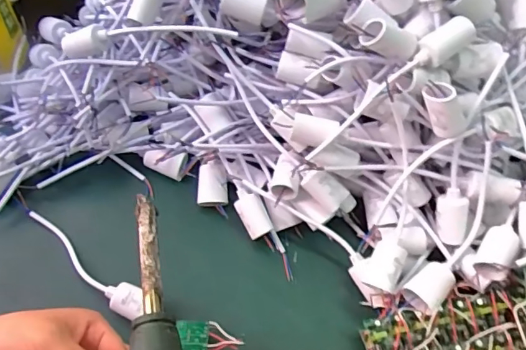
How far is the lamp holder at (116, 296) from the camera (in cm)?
47.8
